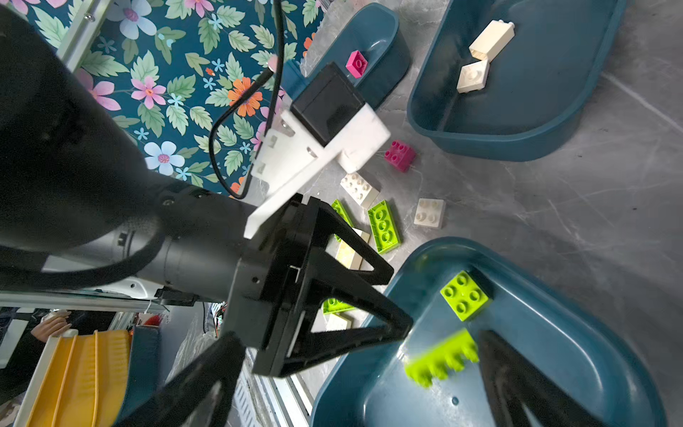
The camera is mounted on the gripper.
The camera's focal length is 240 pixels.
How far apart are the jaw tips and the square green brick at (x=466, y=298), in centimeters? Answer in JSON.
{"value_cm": 16.2}
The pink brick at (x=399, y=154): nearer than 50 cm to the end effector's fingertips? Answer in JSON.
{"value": true}
